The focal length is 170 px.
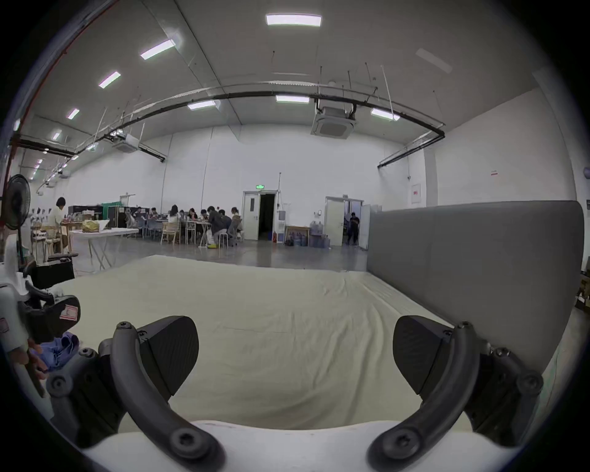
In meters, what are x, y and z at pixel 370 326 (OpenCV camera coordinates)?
(0.289, 0.345, 0.571)

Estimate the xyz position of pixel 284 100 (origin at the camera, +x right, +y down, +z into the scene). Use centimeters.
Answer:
(-39.7, -494.8, 514.8)

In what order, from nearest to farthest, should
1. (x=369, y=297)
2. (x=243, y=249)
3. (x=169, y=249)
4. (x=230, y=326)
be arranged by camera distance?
(x=230, y=326), (x=369, y=297), (x=169, y=249), (x=243, y=249)

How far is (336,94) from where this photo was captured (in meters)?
4.379

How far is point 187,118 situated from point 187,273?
8.227m

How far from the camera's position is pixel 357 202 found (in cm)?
787.5

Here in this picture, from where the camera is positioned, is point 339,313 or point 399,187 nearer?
point 339,313

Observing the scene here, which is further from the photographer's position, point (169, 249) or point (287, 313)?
point (169, 249)

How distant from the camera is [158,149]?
6.643 meters

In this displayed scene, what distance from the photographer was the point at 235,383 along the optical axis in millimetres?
294

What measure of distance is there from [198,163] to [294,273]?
8119 millimetres

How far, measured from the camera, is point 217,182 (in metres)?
7.110

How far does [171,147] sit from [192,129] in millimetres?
1411

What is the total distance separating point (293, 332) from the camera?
54.1cm

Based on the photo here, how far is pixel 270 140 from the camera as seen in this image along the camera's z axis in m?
7.068

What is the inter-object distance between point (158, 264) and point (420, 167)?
9.598 metres

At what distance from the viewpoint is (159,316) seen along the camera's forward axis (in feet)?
1.561

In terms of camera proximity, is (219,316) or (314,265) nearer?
(219,316)

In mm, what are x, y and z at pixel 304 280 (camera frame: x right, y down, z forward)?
(59, 287, 1119)

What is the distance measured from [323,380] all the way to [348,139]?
8833 mm

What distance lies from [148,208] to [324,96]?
9225 mm

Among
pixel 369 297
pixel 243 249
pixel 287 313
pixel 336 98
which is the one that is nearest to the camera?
pixel 287 313

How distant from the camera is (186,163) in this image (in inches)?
271.22
